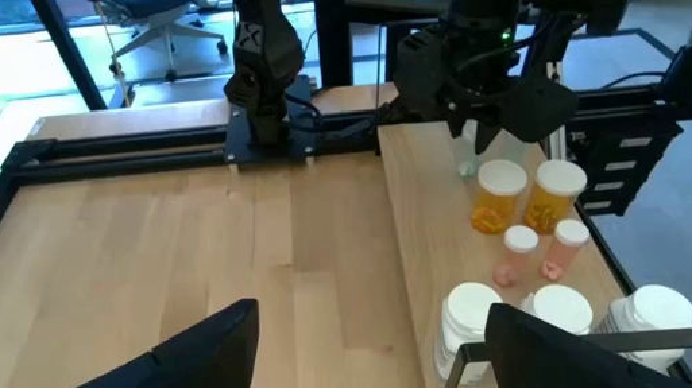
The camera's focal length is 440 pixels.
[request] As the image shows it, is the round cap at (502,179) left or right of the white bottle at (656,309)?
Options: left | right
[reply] left
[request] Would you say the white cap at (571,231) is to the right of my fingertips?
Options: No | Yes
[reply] Yes
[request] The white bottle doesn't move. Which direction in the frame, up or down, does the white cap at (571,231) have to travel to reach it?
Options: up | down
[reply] down
